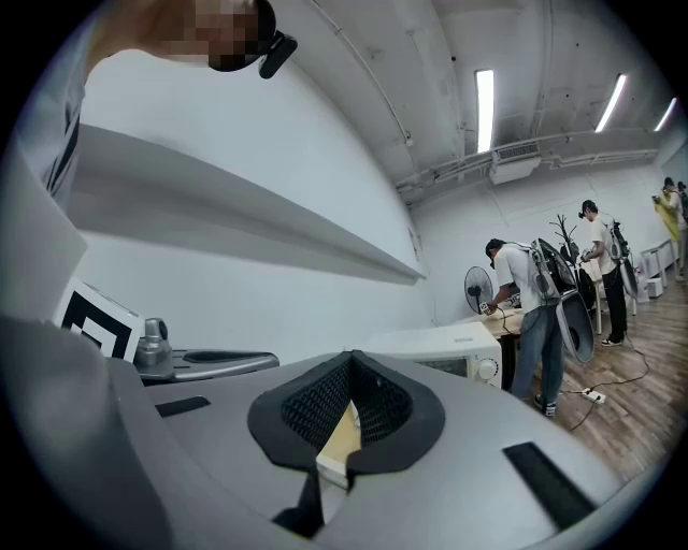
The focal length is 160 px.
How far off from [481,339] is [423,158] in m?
2.865

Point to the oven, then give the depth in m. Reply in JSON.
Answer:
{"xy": [441, 345], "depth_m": 0.362}

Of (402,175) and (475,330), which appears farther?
(402,175)

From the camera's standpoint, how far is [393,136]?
173.7cm

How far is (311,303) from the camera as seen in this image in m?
0.655

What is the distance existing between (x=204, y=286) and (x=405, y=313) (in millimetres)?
1804

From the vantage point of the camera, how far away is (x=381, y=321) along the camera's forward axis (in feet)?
3.883

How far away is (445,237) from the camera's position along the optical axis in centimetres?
295.2

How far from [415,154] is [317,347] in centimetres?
283.2

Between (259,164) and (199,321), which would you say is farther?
(259,164)

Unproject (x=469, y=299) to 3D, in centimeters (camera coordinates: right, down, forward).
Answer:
(212.0, 46.6, 242.3)

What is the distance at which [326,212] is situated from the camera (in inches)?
24.36

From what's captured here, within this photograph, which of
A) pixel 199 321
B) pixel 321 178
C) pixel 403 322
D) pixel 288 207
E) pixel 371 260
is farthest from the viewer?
pixel 403 322

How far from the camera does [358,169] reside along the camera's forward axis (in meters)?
1.164

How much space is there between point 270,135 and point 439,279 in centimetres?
334.5

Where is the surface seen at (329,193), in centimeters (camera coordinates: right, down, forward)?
(-7.9, -35.0, 67.8)

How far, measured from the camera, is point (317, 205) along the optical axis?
0.578 m

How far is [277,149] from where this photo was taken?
46.0cm
